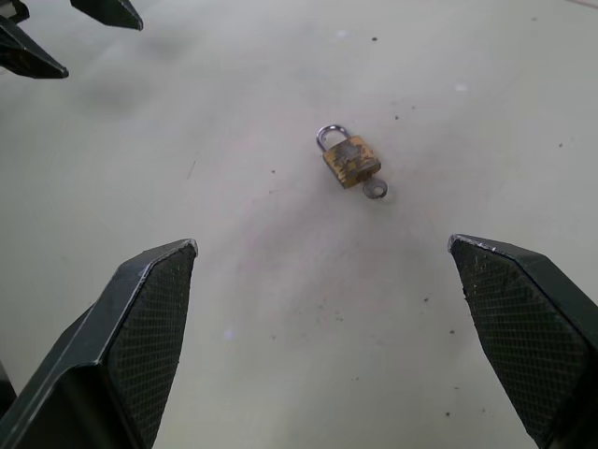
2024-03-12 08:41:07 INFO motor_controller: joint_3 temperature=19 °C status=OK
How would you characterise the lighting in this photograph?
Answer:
The lighting is soft and diffuse, with only faint shadows.
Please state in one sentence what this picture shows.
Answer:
The picture shows a small, worn padlock with a metal ring beside it on a pale, speckled surface, with dark gripper fingers at the edges of the view.
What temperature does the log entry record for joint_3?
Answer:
The log entry records a temperature of 19 °C for joint_3.
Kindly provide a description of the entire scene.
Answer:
A pale surface marked with scattered dark specks fills most of the view, and a brass-coloured padlock with a silver shackle lies on it next to a small metal ring. Two dark gripper fingers with textured inner faces extend from the lower left and lower right. Further dark, pointed shapes are partly visible in the upper left corner.
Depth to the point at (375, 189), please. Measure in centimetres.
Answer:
About 17.2 centimetres.
